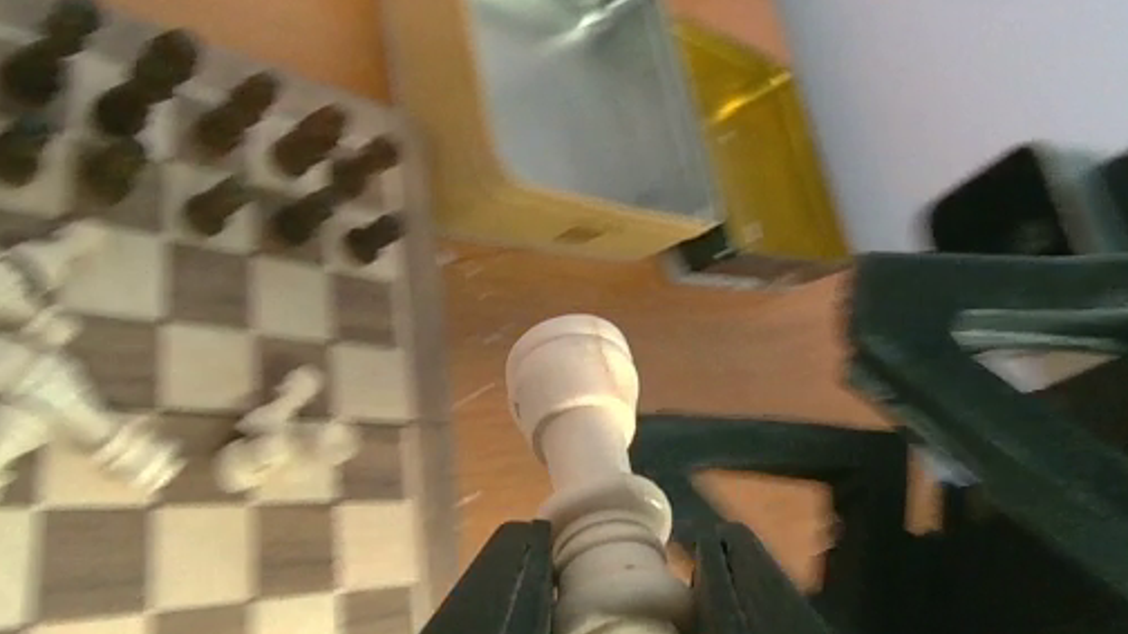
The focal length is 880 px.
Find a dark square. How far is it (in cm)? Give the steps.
Pixel: (95, 547)
Endpoints: (92, 511), (92, 614)
Apparent span = 614 - 511 = 103 px
Physical span ≈ 2.8 cm
Depth = focal length * physical span / apparent span = 880 * 2.8 / 103 = 23.9 cm
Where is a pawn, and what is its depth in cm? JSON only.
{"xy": [374, 238], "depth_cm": 33.7}
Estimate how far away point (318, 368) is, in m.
0.317
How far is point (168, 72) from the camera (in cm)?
26.6
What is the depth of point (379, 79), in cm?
42.7
